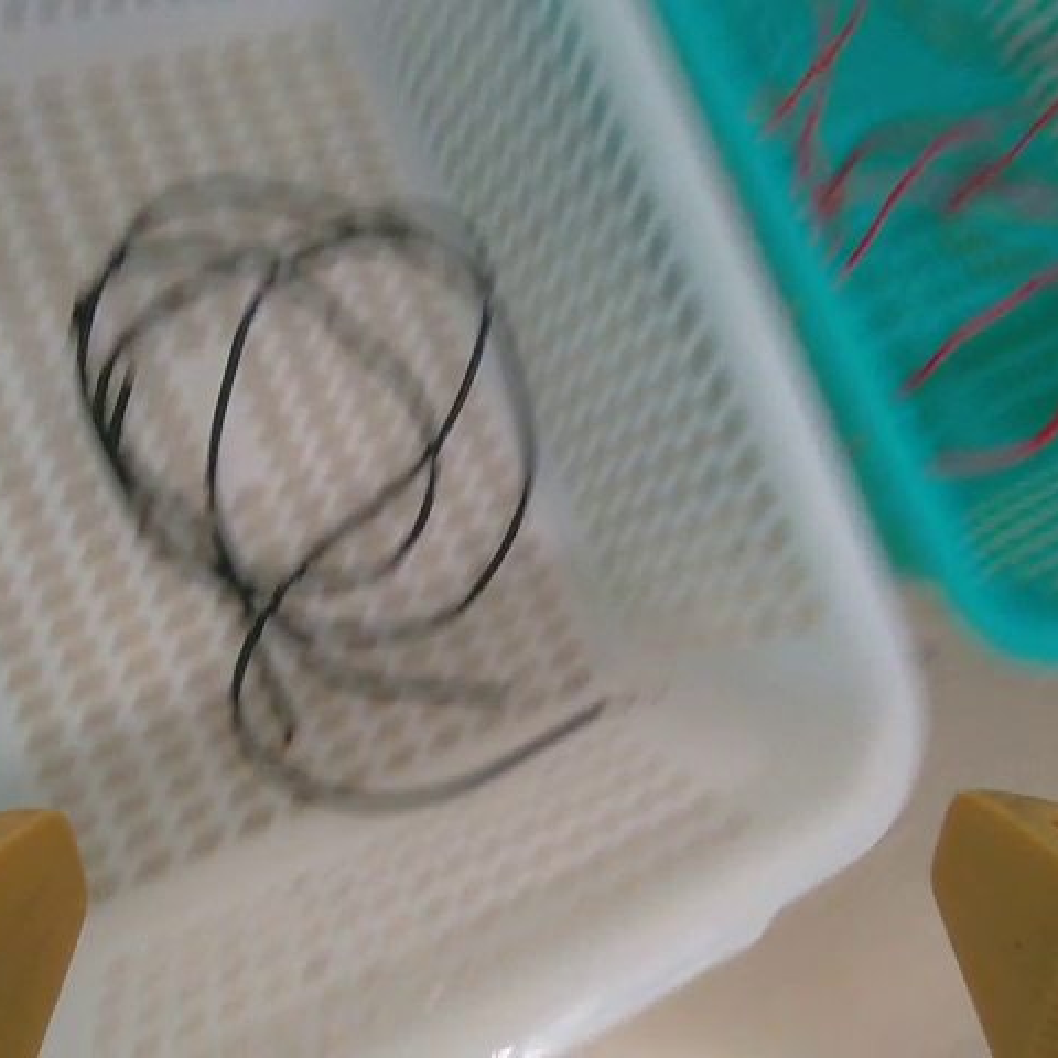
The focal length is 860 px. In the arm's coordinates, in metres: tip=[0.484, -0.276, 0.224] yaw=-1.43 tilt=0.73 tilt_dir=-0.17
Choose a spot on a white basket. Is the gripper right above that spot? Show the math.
White basket: pixel (854, 728)
Where the gripper would land: (341, 765)
Offset right in the picture ≈ 0.116 m
Offset up in the picture ≈ 0.012 m
Picture right, in the arm's axes = (cos(yaw), sin(yaw)) = (cos(-1.43), sin(-1.43)) = (0.140, -0.990)
Picture up, in the arm's axes = (-sin(yaw), cos(yaw)) = (0.990, 0.140)
Move = offset right × picture right + offset up × picture up = 0.116 × (0.140, -0.990) + 0.012 × (0.990, 0.140) = (0.028, -0.113) m
Target = tip + move = (0.484, -0.276) + (0.028, -0.113) = (0.512, -0.389) m
Length of the move = √(0.028² + (-0.113)²) = 0.116 m
Lined up (within 0.02 m)? 0.116 ≥ 0.02, so no
